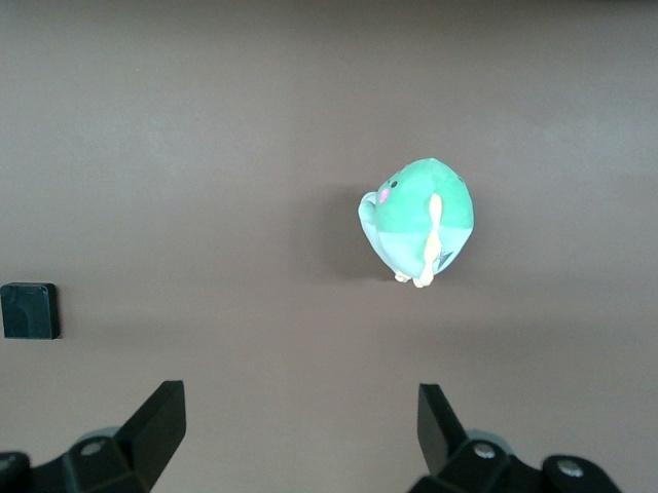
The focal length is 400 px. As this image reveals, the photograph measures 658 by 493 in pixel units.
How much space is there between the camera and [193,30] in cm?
54.4

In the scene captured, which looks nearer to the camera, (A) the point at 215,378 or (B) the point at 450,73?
(B) the point at 450,73

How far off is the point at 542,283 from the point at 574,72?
0.30 meters

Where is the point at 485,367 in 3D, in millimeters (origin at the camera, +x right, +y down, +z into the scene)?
(231, 179, 594)

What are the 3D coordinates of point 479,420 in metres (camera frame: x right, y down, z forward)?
(0.226, 0.264, 0.605)

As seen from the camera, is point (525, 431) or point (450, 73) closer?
point (450, 73)

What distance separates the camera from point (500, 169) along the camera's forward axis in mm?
558

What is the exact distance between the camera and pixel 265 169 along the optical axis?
566 millimetres

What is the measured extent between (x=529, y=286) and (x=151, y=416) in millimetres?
571

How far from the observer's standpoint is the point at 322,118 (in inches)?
21.86

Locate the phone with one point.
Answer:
(29, 311)

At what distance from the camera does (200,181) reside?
0.57 m

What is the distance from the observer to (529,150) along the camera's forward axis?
0.55 meters

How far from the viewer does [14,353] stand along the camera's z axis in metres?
0.61

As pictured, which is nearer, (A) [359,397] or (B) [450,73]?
(B) [450,73]

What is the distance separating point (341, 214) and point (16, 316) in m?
0.51

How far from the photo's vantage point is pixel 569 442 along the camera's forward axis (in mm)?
605

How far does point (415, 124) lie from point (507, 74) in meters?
0.14
